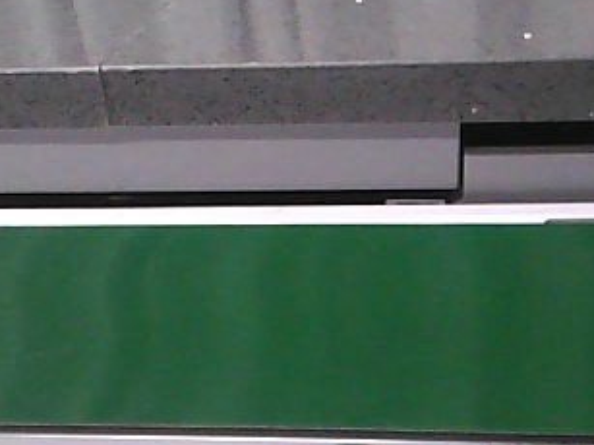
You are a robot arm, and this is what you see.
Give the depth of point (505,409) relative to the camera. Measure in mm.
around 302mm
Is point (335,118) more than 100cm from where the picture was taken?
no
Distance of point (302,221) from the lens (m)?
around 0.605m
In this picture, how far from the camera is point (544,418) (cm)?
around 29.6cm
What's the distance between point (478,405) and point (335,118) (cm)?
around 31.1cm
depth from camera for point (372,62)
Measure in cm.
around 57.3cm
